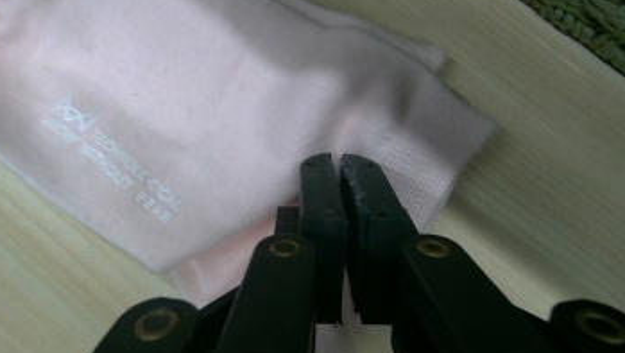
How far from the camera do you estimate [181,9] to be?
0.09 meters

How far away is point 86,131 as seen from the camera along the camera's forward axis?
93 mm

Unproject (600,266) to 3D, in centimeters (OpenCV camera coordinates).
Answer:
(8.3, 2.6, 11.5)

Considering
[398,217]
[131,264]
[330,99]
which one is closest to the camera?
[398,217]

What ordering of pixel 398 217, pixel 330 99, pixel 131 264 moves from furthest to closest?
pixel 131 264 → pixel 330 99 → pixel 398 217

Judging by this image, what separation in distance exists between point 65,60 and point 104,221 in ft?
0.13

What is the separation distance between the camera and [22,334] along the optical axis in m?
0.12

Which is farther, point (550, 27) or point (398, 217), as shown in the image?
point (550, 27)

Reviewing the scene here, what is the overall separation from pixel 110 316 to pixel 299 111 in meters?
0.09

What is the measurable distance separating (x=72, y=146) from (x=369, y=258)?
76mm

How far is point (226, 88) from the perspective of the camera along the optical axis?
0.10 metres

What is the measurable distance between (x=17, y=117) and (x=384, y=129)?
0.297ft

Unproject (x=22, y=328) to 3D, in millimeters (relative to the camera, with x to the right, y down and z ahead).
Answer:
(-90, 47, 119)

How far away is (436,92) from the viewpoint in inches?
3.73

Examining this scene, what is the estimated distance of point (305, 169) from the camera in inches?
3.60

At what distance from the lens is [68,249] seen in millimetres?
117

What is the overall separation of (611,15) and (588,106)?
2.8 centimetres

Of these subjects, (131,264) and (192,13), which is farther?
(131,264)

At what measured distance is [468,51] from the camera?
0.11 meters

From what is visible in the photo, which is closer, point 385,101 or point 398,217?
point 398,217

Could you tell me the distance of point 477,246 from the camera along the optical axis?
11.5 cm

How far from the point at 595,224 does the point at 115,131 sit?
0.13 metres

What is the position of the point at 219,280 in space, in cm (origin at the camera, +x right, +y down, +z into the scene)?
(-2.4, 2.6, 9.9)
